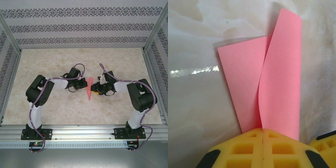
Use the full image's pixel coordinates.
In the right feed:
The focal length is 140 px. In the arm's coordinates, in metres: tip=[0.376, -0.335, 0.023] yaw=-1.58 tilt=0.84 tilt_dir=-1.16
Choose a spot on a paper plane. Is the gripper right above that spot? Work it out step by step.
Paper plane: at (281, 70)
Spot straight below the gripper: (257, 132)
Gap right in the picture ≈ 0.014 m
Gap up in the picture ≈ 0.044 m
Picture right, in the arm's axes = (cos(yaw), sin(yaw)) = (cos(-1.58), sin(-1.58)) = (-0.009, -1.000)
Picture up, in the arm's axes = (-sin(yaw), cos(yaw)) = (1.000, -0.009)
Move = gap right × picture right + gap up × picture up = 0.014 × (-0.009, -1.000) + 0.044 × (1.000, -0.009) = (0.044, -0.014) m
Target = tip + move = (0.376, -0.335) + (0.044, -0.014) = (0.420, -0.349) m
Distance to move = √(0.044² + (-0.014)²) = 0.046 m
Lined up (within 0.02 m)? 0.046 ≥ 0.02, so no
